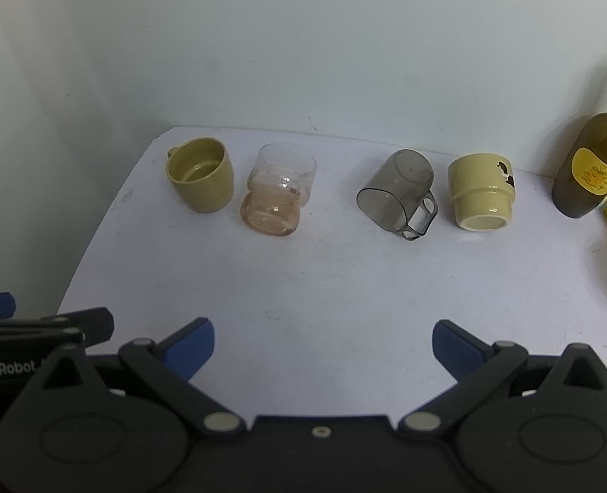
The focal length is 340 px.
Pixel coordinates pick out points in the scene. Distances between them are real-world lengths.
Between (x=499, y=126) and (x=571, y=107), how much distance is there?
11.6cm

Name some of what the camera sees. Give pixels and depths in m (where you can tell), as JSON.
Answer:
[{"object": "dark bottle", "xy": [599, 164], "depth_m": 0.311}, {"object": "cream cup", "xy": [482, 191], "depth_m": 0.349}, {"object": "smoky clear cup", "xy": [399, 194]}]

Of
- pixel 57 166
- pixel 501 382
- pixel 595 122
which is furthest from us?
pixel 57 166

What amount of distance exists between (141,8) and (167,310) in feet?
1.351

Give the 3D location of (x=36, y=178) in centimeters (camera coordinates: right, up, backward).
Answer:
(-63.0, 16.3, -61.2)

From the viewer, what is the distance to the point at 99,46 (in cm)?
40.0

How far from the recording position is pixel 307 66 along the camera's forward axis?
15.71 inches

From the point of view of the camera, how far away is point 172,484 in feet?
0.133

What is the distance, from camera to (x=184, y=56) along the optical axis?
16.18 inches

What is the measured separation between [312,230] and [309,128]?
0.535ft

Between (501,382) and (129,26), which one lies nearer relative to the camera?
(501,382)

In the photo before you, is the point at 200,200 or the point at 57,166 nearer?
the point at 200,200

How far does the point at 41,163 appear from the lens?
59.8cm

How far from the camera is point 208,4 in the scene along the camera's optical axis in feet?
1.115

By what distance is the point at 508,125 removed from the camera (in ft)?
1.270

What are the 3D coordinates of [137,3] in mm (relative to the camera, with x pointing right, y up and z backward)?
(-233, 334, -340)

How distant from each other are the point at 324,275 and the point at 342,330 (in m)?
0.072

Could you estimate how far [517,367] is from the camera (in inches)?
2.79
